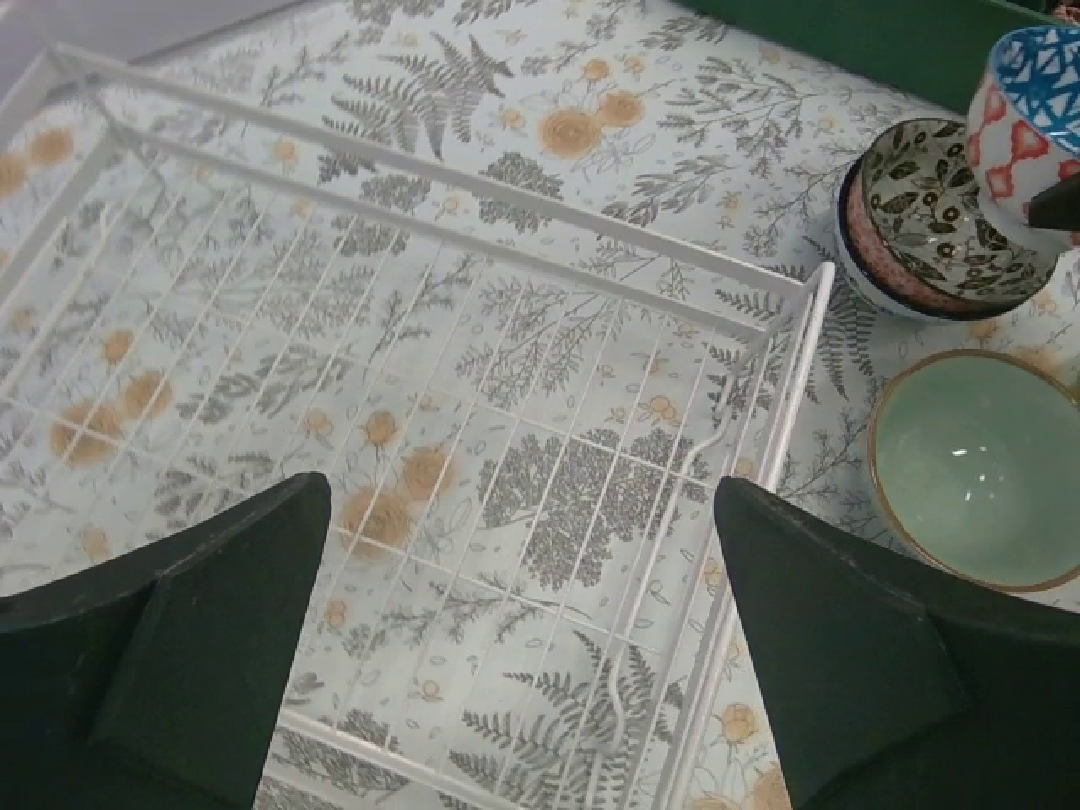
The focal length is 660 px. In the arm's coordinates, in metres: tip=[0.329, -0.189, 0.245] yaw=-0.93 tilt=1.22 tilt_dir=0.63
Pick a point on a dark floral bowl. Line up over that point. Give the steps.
Dark floral bowl: at (920, 189)
Going straight down, the gripper lands at: (508, 581)
Error right in the picture ≈ 0.244 m
Error up in the picture ≈ 0.228 m
Picture right, in the arm's axes = (cos(yaw), sin(yaw)) = (cos(-0.93), sin(-0.93)) = (0.598, -0.802)
Picture up, in the arm's axes = (-sin(yaw), cos(yaw)) = (0.802, 0.598)
Move = error right × picture right + error up × picture up = 0.244 × (0.598, -0.802) + 0.228 × (0.802, 0.598) = (0.329, -0.059) m
New position = tip + move = (0.329, -0.189) + (0.329, -0.059) = (0.658, -0.248) m
Distance to move = √(0.329² + (-0.059)²) = 0.334 m
Lined up already (within 0.02 m)? 0.334 ≥ 0.02, so no
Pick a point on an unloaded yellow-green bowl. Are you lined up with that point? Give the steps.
Unloaded yellow-green bowl: at (972, 459)
Going straight down, the gripper lands at: (508, 581)
Error right in the picture ≈ 0.249 m
Error up in the picture ≈ 0.063 m
Picture right, in the arm's axes = (cos(yaw), sin(yaw)) = (cos(-0.93), sin(-0.93)) = (0.598, -0.802)
Picture up, in the arm's axes = (-sin(yaw), cos(yaw)) = (0.802, 0.598)
Move = error right × picture right + error up × picture up = 0.249 × (0.598, -0.802) + 0.063 × (0.802, 0.598) = (0.199, -0.162) m
New position = tip + move = (0.329, -0.189) + (0.199, -0.162) = (0.528, -0.351) m
Distance to move = √(0.199² + (-0.162)²) = 0.257 m
Lined up (within 0.02 m)? 0.257 ≥ 0.02, so no
